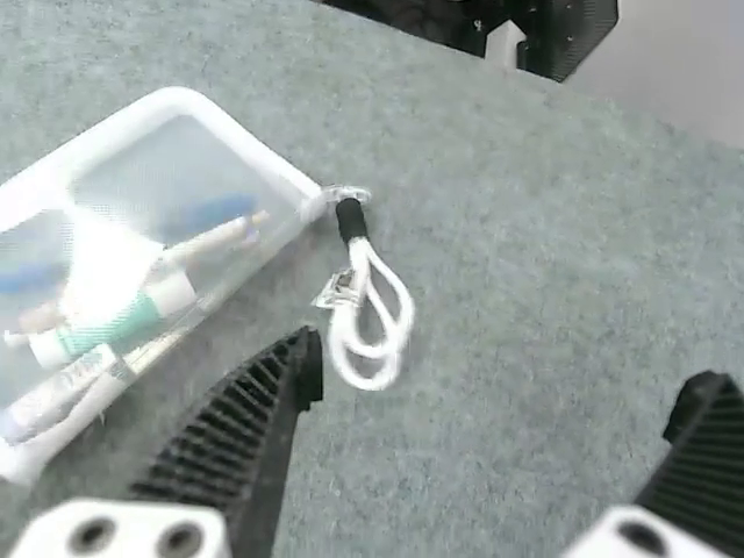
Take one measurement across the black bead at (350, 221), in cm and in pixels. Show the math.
Physical size ~ 2.8 cm
Endpoints: (345, 199), (355, 238)
Size in pixels = sqrt((355 - 345)**2 + (238 - 199)**2) = 40 px
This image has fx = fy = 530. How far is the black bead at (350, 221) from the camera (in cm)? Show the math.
Depth = focal length * physical size / size in pixels = 530 * 2.8 / 40 = 37.1 cm
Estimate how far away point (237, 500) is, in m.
0.083
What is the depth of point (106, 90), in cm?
34.9
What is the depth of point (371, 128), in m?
0.380
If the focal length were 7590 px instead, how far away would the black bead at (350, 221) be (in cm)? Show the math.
Depth = focal length * physical size / size in pixels = 7590 * 2.8 / 40 = 531.3 cm
